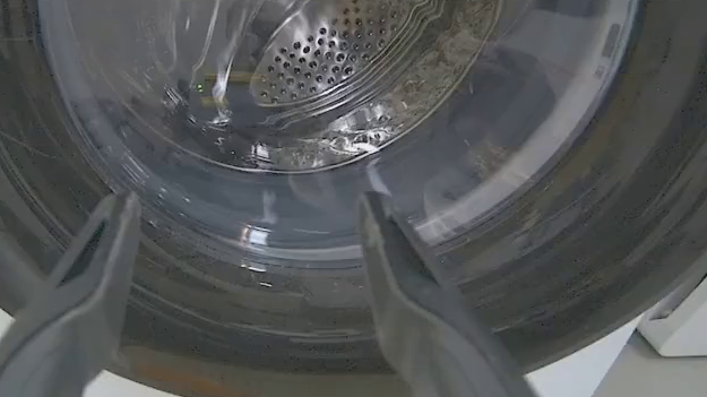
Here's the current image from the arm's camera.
The camera is separated from the point at (x=569, y=205) by 37.2 centimeters.
The z-distance from the camera to the point at (x=566, y=338) is 39.1 centimeters.
In the real scene, the point at (x=587, y=368) and the point at (x=361, y=395) are separated by 23.1 centimeters, point to point.
From the lens, the point at (x=361, y=395) is about 39.1 centimeters away.
The camera is separated from the point at (x=587, y=368) by 51.6 centimeters.
From where the picture was taken, the point at (x=206, y=198) is about 36.2 centimeters away.
